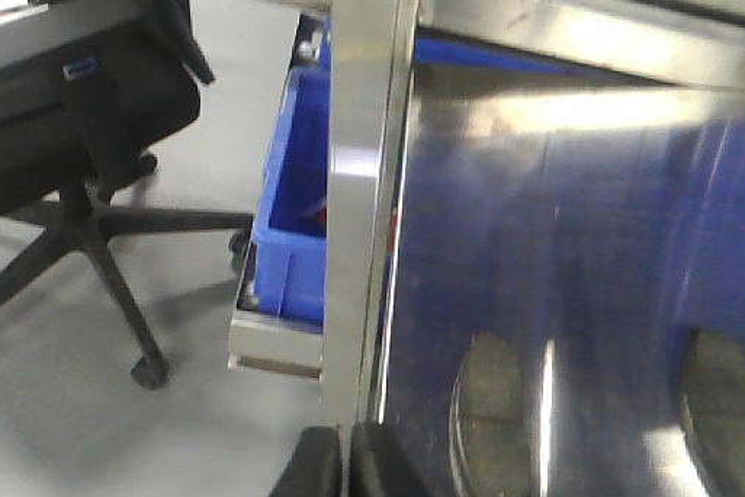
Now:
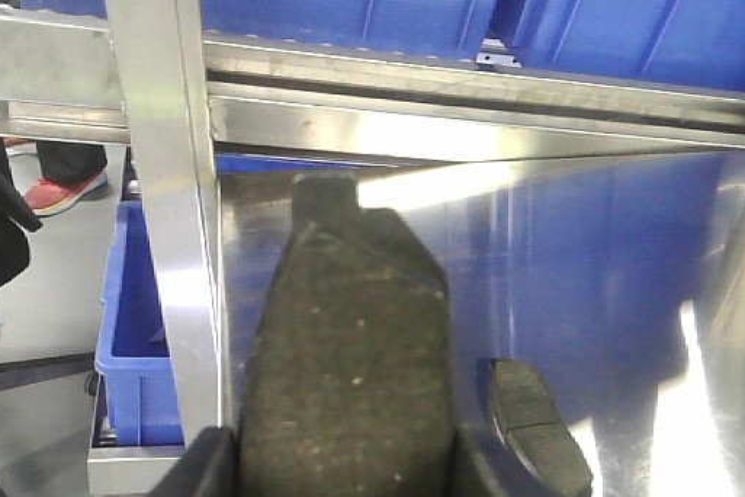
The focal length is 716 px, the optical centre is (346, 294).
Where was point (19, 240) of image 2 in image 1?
[191, 92]
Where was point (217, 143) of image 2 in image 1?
[420, 27]
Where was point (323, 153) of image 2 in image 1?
[534, 55]
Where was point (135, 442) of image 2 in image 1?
[275, 312]
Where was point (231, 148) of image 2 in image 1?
[434, 36]
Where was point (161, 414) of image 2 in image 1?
[305, 292]
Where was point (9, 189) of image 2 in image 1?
[189, 38]
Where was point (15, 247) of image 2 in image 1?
[186, 98]
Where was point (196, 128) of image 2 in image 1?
[403, 9]
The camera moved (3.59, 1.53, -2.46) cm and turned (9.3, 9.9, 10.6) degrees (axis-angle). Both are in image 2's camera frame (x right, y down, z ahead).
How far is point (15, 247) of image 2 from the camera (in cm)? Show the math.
Same point in image 1: (186, 98)
Lens distortion: small
With the camera's turn undone = (186, 98) rotated by (-9.3, -9.9, -10.6) degrees = (32, 256)
Parallax in x = 32 - 15 = 17 px
Pixels from centre = 32 - 346 = -314 px
Depth = (focal length * move right - pixels from centre * move ahead) / parallax = (716 * 3.59 - (-314) * (-2.46)) / 17 = (2570.44 - 772.44) / 17 = 1798 / 17 = 105.8 cm
